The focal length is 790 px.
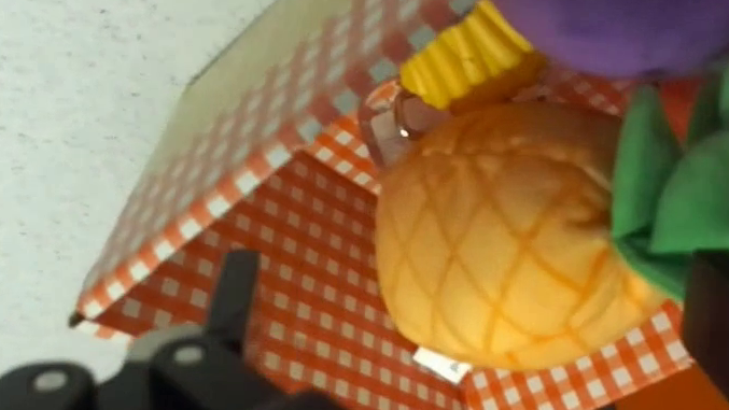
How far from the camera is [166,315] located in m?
0.245

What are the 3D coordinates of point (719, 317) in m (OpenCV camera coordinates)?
(0.065, 0.021, 0.151)

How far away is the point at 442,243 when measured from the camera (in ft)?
0.749

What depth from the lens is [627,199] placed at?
0.199 m

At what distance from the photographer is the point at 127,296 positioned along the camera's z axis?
238 mm

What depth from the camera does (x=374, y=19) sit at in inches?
6.71

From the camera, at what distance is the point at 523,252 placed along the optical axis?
21.0cm

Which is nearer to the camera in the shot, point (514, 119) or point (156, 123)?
point (514, 119)

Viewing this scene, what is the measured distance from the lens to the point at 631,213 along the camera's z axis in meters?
0.198

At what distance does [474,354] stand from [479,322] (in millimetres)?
16

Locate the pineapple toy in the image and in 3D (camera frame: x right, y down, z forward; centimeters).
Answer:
(508, 250), at (3.8, 1.2, 21.2)

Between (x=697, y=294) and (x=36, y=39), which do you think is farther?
(x=36, y=39)

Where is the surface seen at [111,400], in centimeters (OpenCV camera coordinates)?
(-3.6, 2.8, 11.2)

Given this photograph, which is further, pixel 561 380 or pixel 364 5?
pixel 561 380

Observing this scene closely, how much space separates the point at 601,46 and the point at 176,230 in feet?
0.384

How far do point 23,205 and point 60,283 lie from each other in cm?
5.6

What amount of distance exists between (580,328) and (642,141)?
0.176ft

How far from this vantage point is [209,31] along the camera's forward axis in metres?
0.265
